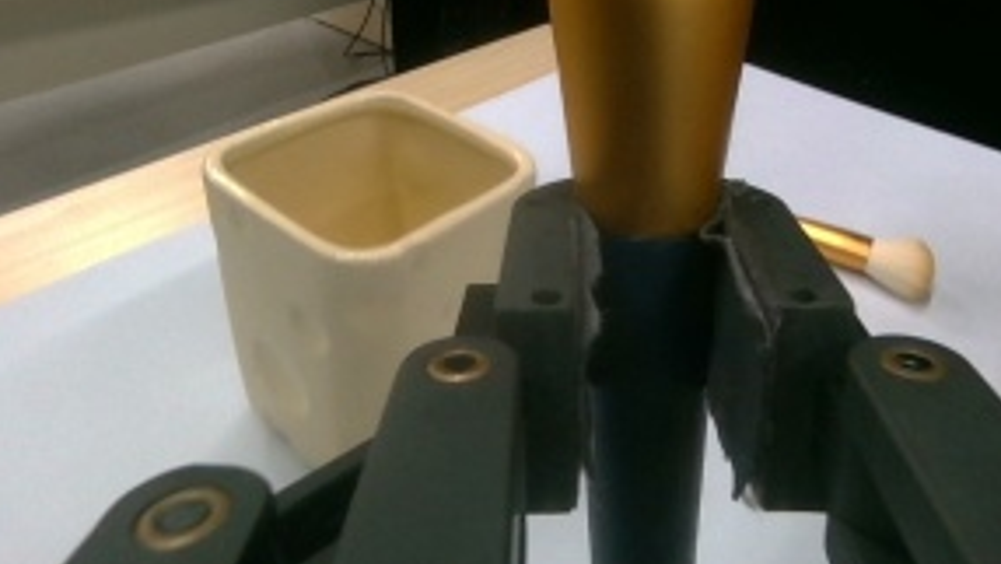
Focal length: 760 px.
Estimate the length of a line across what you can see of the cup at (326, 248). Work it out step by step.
Actual size: about 10.7 cm
Edges: (239, 361), (435, 110)
Size in the image = sqrt((435 - 239)^2 + (361 - 110)^2) = 318 px
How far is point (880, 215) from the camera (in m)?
0.447
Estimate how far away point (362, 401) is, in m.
0.224
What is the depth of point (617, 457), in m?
0.088
